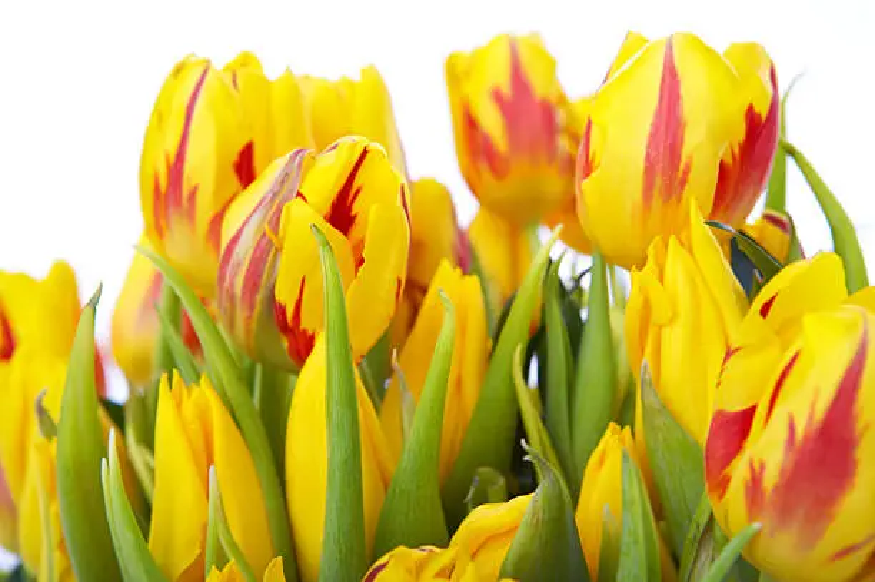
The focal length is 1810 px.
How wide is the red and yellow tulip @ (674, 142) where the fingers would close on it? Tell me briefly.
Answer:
Maybe 1.8 inches.
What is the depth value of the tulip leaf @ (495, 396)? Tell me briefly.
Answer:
Roughly 17.7 inches.
